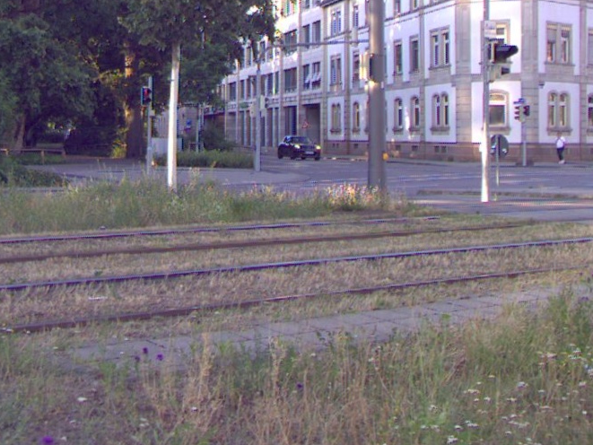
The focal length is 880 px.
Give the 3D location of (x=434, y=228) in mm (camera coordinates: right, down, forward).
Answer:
(1786, 37, 12660)

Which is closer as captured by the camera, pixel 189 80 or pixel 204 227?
pixel 204 227

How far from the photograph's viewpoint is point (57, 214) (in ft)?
40.0

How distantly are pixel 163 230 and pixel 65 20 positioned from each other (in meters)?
39.0

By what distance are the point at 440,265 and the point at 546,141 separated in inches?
1868

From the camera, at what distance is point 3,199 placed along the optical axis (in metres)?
12.1

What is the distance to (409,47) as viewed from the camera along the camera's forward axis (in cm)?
6054

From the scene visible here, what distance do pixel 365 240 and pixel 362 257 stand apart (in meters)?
1.53

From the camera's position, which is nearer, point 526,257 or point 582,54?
point 526,257

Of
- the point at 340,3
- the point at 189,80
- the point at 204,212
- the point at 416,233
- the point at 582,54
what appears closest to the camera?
the point at 416,233

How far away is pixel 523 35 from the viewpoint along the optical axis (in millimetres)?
52710

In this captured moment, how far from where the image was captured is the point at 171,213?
13.2 metres

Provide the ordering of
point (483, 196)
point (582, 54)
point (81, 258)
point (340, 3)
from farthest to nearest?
point (340, 3), point (582, 54), point (483, 196), point (81, 258)

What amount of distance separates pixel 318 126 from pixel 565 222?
63.3m

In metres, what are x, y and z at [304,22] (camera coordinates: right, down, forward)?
(0.65, -17.04, 79.00)

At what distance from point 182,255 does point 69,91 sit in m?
32.0

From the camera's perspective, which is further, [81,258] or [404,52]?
[404,52]

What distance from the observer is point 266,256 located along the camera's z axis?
377 inches

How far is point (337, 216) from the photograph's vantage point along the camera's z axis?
1376 cm

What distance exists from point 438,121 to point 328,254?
157ft

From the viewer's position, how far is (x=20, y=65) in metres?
44.8

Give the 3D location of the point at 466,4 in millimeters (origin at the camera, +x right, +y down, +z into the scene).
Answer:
(9714, -12244, 53346)

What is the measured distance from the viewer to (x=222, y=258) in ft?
30.3
